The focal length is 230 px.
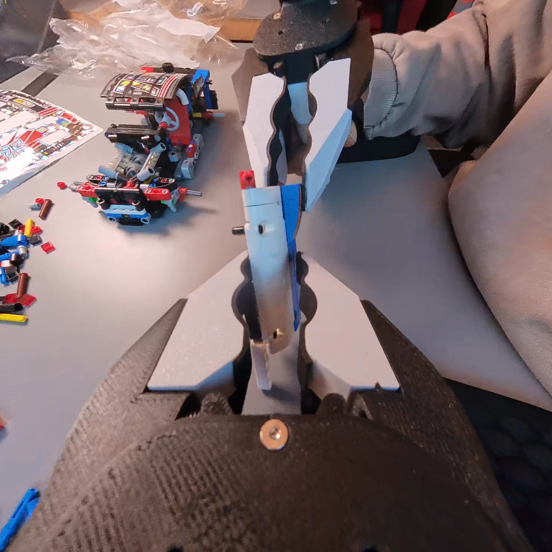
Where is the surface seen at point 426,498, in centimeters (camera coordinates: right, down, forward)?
(2.7, 4.0, 4.2)

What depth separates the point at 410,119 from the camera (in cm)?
25.9

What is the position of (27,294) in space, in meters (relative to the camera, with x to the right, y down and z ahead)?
(-0.202, 0.015, 0.189)

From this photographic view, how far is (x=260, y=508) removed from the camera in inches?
1.59

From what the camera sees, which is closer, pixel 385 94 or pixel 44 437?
pixel 44 437

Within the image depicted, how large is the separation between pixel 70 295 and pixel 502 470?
0.31m

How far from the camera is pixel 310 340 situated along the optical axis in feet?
0.25

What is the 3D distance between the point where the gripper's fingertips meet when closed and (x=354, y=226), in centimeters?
12.5

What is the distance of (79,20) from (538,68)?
635 millimetres

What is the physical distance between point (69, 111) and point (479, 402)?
57.4 cm

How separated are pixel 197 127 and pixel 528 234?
37.2cm

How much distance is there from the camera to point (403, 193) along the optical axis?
26.6 centimetres

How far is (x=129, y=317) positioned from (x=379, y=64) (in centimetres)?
32.2

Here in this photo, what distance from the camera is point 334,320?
0.08 meters

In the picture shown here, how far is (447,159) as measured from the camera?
31.3 cm

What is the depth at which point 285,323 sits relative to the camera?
0.13 m

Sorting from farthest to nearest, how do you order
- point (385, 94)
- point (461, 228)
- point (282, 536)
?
point (385, 94)
point (461, 228)
point (282, 536)

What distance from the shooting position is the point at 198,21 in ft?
1.35

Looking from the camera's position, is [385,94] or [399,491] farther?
[385,94]

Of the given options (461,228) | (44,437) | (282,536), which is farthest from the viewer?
(461,228)

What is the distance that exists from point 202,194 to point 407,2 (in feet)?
3.33

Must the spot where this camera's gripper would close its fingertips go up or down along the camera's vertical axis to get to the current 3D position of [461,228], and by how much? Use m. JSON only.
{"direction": "up", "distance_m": 0.029}

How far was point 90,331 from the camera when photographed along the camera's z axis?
0.585ft

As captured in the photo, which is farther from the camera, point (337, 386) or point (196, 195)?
point (196, 195)

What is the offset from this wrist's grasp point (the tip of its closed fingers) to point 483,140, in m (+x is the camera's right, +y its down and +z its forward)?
(0.260, -0.155, 0.138)

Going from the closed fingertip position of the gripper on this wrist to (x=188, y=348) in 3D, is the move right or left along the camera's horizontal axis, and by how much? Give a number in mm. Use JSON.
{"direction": "left", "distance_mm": 28}

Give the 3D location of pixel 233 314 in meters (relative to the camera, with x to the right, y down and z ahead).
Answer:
(-0.016, 0.014, 0.087)
